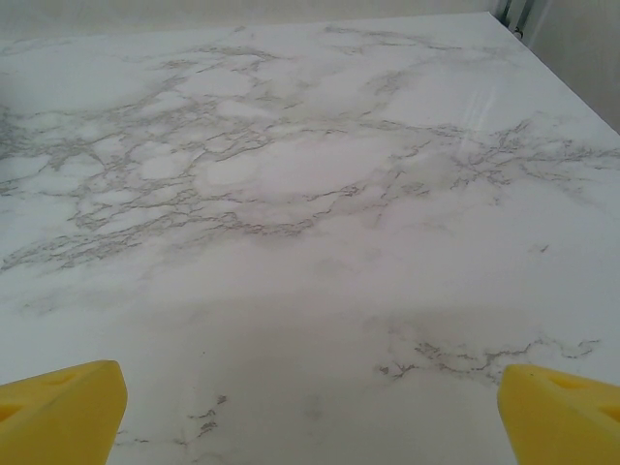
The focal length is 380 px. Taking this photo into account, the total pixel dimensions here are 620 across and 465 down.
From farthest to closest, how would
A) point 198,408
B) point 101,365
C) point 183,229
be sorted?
point 183,229 → point 198,408 → point 101,365

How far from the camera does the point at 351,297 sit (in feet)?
0.574

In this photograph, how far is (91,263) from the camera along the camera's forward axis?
186 mm

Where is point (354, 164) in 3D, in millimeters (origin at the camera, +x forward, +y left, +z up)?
(234, -26, 42)

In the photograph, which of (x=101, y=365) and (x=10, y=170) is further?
(x=10, y=170)

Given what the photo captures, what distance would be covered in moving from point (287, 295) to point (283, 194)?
66 millimetres

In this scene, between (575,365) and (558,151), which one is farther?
(558,151)

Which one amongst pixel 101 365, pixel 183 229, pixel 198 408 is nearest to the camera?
pixel 101 365

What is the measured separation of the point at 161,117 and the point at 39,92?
107 millimetres

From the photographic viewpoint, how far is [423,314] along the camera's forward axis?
17.0 centimetres

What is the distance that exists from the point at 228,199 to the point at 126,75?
0.568ft

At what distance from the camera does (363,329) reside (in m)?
0.165

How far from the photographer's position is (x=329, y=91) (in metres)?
0.287

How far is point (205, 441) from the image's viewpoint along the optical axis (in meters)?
0.138

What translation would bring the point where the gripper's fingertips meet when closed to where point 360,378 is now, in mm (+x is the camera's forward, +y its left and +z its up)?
(58, -19, -23)

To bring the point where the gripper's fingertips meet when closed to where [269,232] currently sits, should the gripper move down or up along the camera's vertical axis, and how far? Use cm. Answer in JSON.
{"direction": "up", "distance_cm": 3.5}

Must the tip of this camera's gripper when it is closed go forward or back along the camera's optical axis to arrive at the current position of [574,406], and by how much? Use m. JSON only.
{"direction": "back", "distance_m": 0.024}

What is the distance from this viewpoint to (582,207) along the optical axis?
0.211 metres

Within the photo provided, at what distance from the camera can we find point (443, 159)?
0.237 m

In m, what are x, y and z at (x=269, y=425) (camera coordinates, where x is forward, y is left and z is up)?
(0.141, 0.016, -0.073)

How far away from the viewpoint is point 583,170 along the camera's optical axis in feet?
0.754

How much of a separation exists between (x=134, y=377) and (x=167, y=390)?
1.5 cm

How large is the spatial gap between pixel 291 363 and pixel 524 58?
324 mm

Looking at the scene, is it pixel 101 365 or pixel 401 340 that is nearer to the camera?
pixel 101 365

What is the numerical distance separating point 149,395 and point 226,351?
0.033m

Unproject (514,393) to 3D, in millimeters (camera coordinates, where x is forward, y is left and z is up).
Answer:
(88, -47, -38)

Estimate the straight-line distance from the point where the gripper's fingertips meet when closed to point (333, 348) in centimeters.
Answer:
6.8
